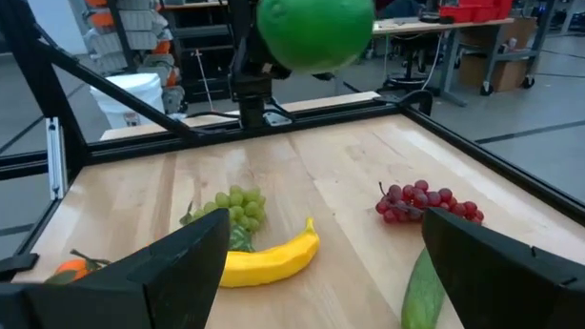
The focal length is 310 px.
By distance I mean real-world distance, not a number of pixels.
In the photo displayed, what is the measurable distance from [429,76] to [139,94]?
2760 mm

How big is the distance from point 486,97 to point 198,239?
12.168 ft

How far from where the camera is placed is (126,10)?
2.181m

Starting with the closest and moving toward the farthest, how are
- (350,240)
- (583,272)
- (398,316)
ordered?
(583,272)
(398,316)
(350,240)

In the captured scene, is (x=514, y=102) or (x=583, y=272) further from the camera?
(x=514, y=102)

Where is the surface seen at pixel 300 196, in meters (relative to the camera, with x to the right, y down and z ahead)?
(0.013, 0.052, 0.491)

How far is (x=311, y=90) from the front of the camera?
351.4 cm

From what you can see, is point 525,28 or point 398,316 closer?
point 398,316

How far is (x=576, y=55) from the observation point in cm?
415.1

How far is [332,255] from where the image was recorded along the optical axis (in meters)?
0.383

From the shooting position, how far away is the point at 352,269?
0.362m

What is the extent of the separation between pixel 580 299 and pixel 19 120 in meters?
4.160

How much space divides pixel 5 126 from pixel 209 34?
7.202 ft

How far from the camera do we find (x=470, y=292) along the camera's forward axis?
0.265ft

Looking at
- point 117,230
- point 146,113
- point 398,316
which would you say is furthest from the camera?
point 146,113

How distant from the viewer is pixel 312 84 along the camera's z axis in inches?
145.59

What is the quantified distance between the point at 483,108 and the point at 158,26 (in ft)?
9.633

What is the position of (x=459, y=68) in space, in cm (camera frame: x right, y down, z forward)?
(192.4, -110.6, 350.1)

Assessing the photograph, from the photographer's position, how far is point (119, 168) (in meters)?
0.605

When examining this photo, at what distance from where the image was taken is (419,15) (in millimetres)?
2844

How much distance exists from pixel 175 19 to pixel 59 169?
11.459 feet

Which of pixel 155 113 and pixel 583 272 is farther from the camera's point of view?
pixel 155 113

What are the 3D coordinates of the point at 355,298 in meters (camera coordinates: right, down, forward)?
(0.068, 0.144, 0.327)
